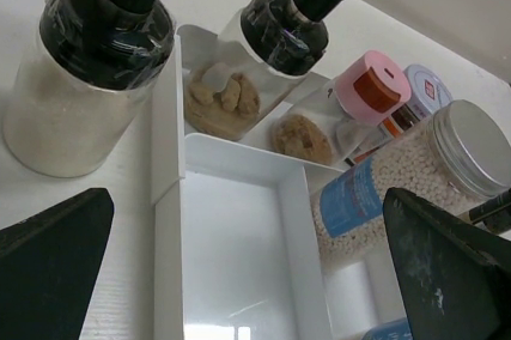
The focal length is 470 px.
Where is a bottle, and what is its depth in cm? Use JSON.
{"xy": [97, 55], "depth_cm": 20.1}
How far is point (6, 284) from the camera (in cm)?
9.1
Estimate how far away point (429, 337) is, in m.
0.111
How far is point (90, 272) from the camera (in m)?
0.134
